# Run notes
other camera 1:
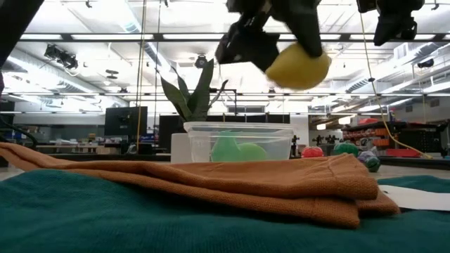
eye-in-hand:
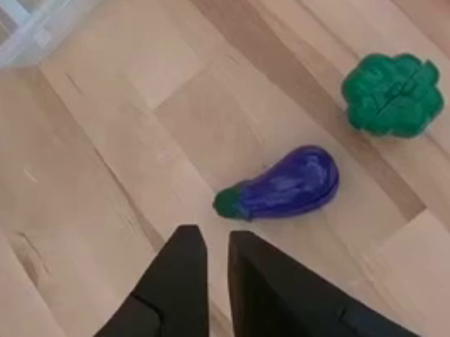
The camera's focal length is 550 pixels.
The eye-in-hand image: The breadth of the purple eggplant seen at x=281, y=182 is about 1.2 inches.
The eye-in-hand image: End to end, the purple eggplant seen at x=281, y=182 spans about 2.5 inches.
